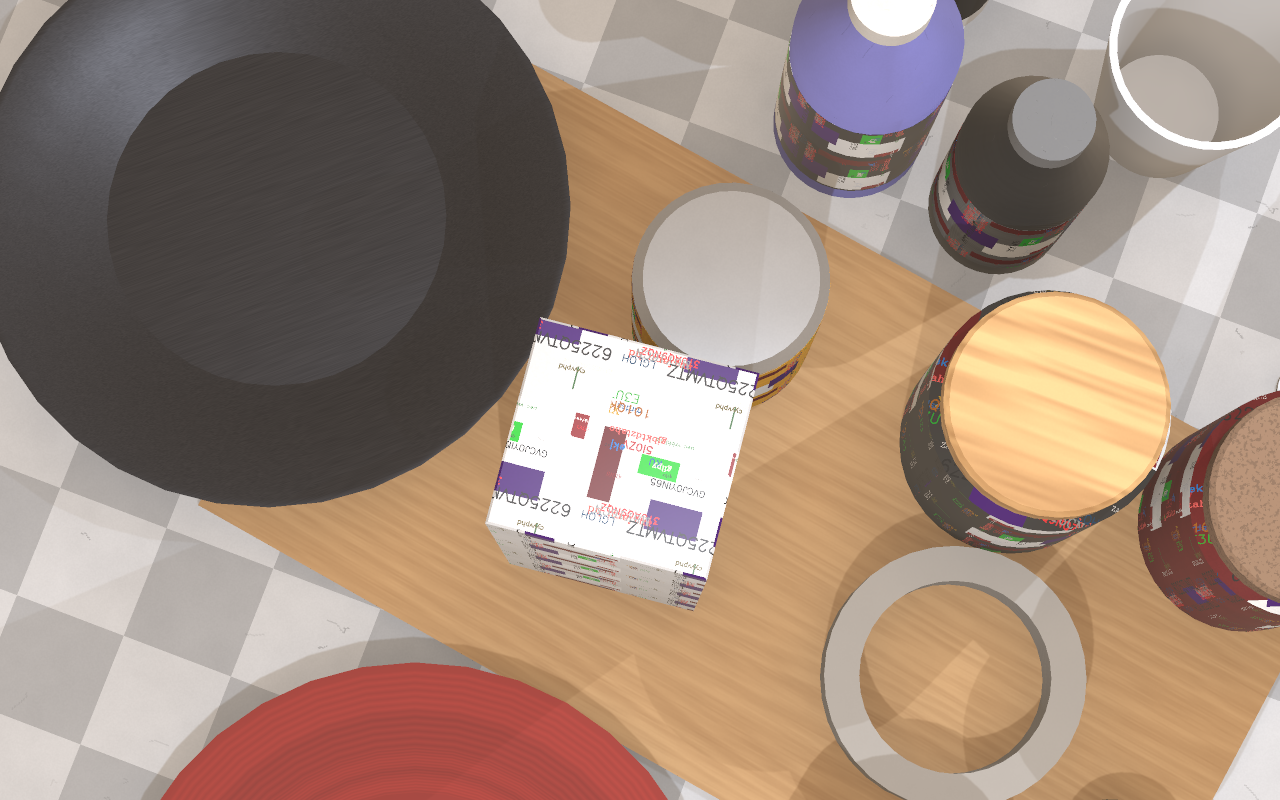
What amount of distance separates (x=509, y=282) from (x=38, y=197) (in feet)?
0.641

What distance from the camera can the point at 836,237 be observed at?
115.1 centimetres

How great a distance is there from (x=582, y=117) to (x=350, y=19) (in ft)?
0.340

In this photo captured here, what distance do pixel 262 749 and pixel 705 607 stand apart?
7.33 inches

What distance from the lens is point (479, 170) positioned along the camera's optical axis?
3.756ft

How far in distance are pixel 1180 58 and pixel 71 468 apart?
48.7 centimetres

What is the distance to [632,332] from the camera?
113.4cm

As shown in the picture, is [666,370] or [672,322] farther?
[672,322]

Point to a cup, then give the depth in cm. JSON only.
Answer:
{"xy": [1189, 81], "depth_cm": 115.9}

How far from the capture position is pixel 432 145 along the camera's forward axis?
1.151 m

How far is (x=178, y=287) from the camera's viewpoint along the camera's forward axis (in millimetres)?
1144

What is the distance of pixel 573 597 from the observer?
113.2 cm

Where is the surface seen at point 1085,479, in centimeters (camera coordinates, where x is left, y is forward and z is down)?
(-16.0, 100.2, 2.9)

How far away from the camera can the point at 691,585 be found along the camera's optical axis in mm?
980

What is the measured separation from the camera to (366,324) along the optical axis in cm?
114.2

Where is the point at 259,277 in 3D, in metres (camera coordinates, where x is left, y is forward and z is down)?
(0.156, 1.144, -0.050)

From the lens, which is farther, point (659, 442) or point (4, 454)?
point (4, 454)

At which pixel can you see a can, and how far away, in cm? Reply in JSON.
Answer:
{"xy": [732, 282], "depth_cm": 103.7}
